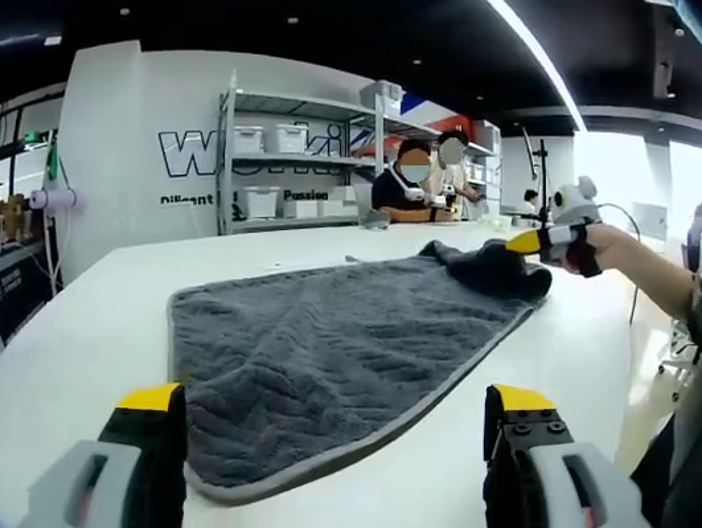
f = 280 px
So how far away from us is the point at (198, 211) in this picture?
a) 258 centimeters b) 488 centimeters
a)
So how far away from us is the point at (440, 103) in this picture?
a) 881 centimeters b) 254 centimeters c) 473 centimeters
c)
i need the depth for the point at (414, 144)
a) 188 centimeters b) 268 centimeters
a)
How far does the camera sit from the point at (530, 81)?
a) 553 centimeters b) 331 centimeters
b)
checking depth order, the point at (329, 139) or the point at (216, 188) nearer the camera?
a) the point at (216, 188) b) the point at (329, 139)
a)
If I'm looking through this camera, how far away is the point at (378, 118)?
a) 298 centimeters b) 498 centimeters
a)
